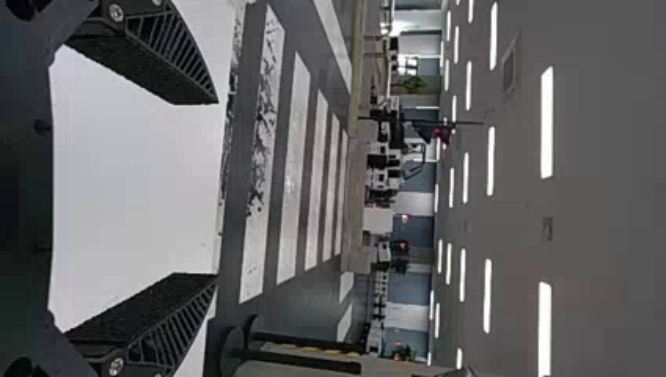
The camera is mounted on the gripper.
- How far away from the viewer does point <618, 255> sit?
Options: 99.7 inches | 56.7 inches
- 99.7 inches
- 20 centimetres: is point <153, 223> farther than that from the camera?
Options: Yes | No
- Yes
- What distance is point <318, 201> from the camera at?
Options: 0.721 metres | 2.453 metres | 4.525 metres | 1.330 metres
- 4.525 metres
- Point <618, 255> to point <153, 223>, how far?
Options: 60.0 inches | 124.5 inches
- 124.5 inches
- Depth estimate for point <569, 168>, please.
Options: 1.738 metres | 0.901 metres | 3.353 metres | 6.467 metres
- 3.353 metres
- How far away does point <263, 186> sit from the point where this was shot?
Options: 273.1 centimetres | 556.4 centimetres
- 273.1 centimetres
